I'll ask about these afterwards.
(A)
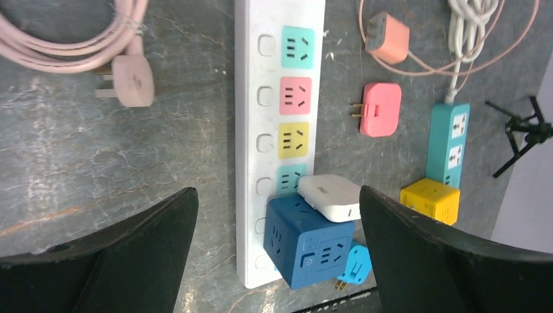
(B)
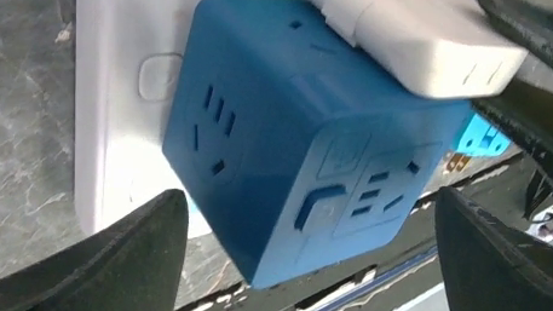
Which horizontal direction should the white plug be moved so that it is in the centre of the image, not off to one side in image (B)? Left
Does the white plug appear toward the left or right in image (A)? Left
